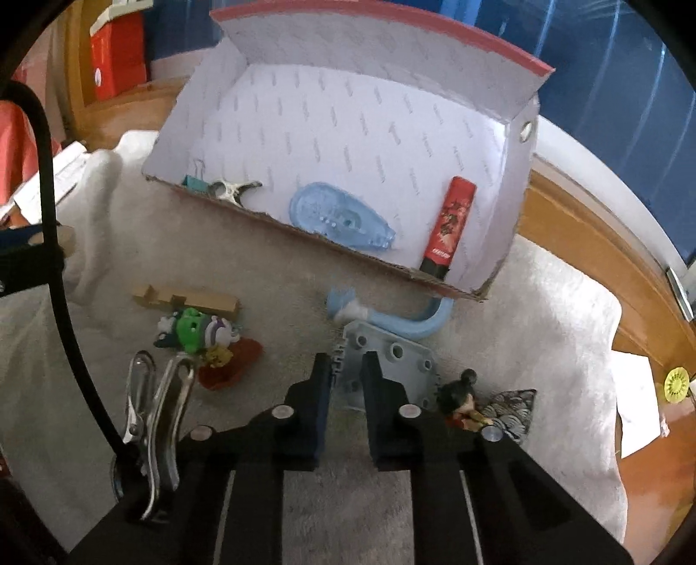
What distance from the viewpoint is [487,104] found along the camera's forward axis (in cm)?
15.4

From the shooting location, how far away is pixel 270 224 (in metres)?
0.184

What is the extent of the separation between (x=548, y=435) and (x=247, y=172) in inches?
11.85

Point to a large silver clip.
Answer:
(152, 417)

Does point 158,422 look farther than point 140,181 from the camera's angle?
No

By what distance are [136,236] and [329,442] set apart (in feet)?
0.671

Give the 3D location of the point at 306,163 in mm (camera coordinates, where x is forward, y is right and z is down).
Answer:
(188, -32, -98)

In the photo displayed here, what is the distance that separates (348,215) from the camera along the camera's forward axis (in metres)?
0.175

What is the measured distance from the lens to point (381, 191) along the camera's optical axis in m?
0.182

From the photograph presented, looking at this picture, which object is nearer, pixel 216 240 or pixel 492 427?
pixel 492 427

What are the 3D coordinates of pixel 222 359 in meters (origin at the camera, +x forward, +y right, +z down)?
(0.115, -0.060, 0.033)

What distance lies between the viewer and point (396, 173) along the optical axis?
180mm

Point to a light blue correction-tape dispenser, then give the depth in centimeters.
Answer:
[339, 217], 17.5 centimeters

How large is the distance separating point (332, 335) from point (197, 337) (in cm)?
7.2

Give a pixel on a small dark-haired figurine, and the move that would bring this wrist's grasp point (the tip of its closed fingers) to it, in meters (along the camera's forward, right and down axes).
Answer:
(461,400), offset (-0.020, 0.052, 0.014)

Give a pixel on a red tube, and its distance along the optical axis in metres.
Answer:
(450, 221), 0.168 metres

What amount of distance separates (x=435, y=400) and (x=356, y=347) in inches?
2.02

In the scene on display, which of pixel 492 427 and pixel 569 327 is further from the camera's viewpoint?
pixel 569 327

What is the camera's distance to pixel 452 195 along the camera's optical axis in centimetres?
16.8

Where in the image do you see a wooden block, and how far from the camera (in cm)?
(187,300), 13.4 cm

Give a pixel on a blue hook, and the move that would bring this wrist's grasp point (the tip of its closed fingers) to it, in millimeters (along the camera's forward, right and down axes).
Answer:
[404, 321], offset (8, 29, -20)

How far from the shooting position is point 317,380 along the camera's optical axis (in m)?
0.097

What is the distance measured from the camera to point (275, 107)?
0.622 feet
